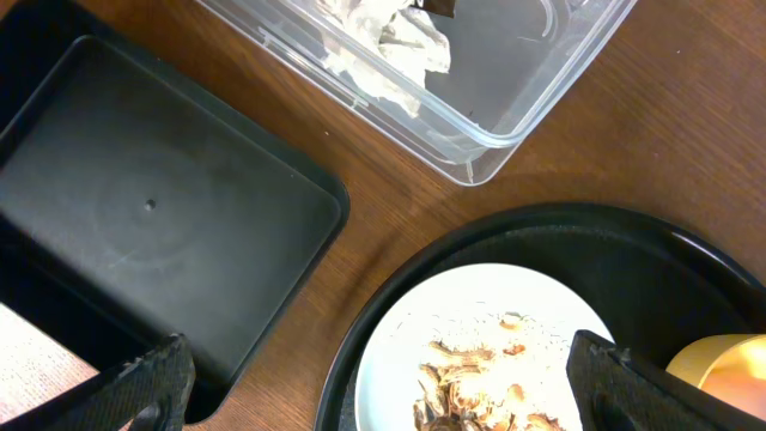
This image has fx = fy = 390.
The approach-axis offset between the TCP and the shallow black rectangular tray at column 174, row 219 is 7.5 in.
Laterally, the shallow black rectangular tray at column 174, row 219 lies away from the gripper tips by 6.2 in left.
